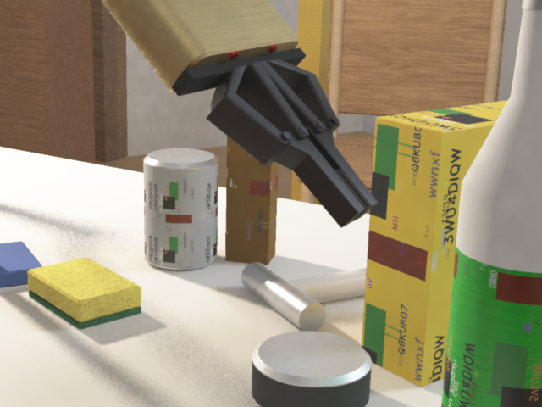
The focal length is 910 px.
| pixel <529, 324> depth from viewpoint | 1.6 ft |
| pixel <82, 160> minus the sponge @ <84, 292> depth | 8.6 ft |
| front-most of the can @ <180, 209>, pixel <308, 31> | the can @ <180, 209> |
